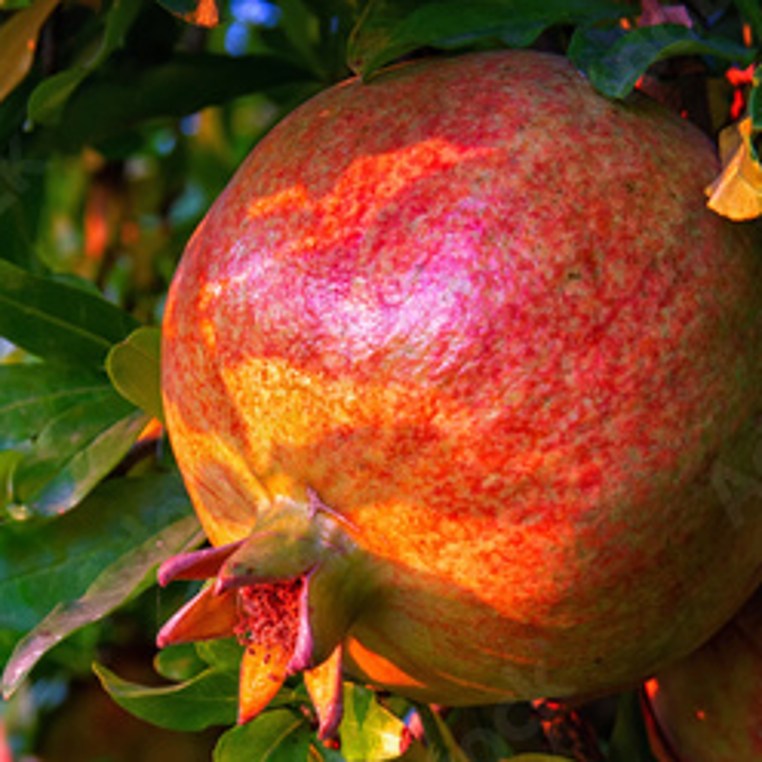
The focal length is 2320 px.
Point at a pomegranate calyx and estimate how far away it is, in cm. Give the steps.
Location: (278, 603)
Opposite edges: (265, 511), (324, 738)
Span in pixels = sqrt((324 - 265)^2 + (738 - 511)^2) = 235 px
Real span: about 3.1 cm
Distance from the camera = focal length * real span / span in pixels = 2320 * 3.1 / 235 = 30.6 cm
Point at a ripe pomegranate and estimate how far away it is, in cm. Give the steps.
Location: (474, 391)
Opposite edges: (327, 729), (579, 78)
Span in pixels = sqrt((579 - 327)^2 + (729 - 78)^2) = 698 px
Real span: about 9.4 cm
Distance from the camera = focal length * real span / span in pixels = 2320 * 9.4 / 698 = 31.2 cm
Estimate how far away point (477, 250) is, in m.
0.305
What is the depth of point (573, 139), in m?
0.316
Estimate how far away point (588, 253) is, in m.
0.307
